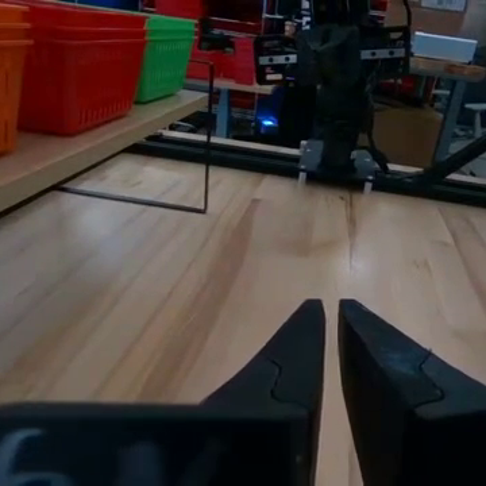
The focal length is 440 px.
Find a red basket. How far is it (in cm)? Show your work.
Location: (83, 73)
Endpoints: (82, 42), (82, 130)
Span in pixels = 130 − 42 = 88 px
Actual span ≈ 5.5 cm
Depth = focal length × actual span ÷ span in pixels = 440 × 5.5 ÷ 88 = 27.5 cm
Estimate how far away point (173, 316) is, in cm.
36.4
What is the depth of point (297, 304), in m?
0.403
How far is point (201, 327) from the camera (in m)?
0.356
